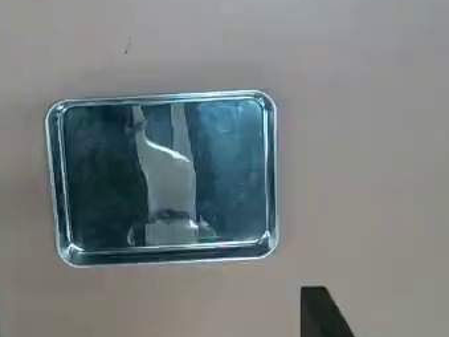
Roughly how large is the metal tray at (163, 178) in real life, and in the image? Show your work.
True span ~ 26.7 cm
Edge pixels: (51, 183), (275, 174)
Span in the image = sqrt((275 - 51)**2 + (183 - 174)**2) = 224 px
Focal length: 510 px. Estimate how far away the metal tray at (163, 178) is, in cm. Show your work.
Distance = focal length * true span / span in the image = 510 * 26.7 / 224 = 60.8 cm
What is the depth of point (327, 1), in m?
0.585
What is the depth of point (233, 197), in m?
0.617
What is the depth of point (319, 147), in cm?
61.2
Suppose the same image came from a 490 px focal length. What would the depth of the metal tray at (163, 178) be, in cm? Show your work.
Distance = focal length * true span / span in the image = 490 * 26.7 / 224 = 58.4 cm
